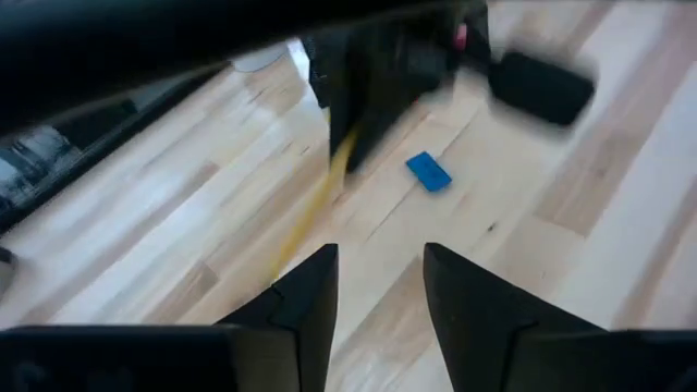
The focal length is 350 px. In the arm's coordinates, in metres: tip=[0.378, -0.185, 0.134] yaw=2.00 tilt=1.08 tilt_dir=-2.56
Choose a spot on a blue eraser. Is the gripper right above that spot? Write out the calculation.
Blue eraser: at (422, 163)
Spot straight below the gripper: (430, 378)
Offset right in the picture: about 0.017 m (measured in the arm's xy plane; from this camera angle, the point appears left of the landing spot)
Offset up in the picture: about 0.177 m
Picture right, in the arm's axes = (cos(yaw), sin(yaw)) = (cos(2.00), sin(2.00)) = (-0.416, 0.909)
Picture up, in the arm's axes = (-sin(yaw), cos(yaw)) = (-0.909, -0.416)
Move = offset right * picture right + offset up * picture up = 0.017 * (-0.416, 0.909) + 0.177 * (-0.909, -0.416) = (-0.168, -0.058) m
Target = tip + move = (0.378, -0.185) + (-0.168, -0.058) = (0.210, -0.243) m
Distance to move = sqrt((-0.168)^2 + (-0.058)^2) = 0.178 m
Lined up (within 0.02 m)? 0.178 >= 0.02, so no
